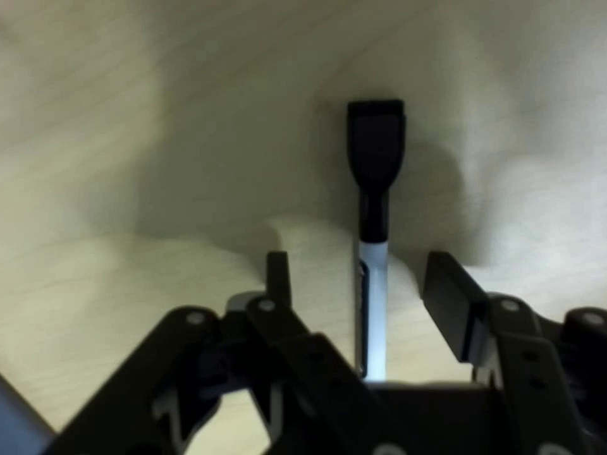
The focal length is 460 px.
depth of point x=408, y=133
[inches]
Somewhere near 6.1 in.
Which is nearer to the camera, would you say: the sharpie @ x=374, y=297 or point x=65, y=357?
The sharpie @ x=374, y=297 is closest.
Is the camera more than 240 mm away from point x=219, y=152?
No.
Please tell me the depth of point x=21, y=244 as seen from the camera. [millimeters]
Approximately 175 mm.
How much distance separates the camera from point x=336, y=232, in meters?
It's 0.168 m away.
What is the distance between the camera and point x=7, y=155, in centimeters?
The depth is 16.2 cm.
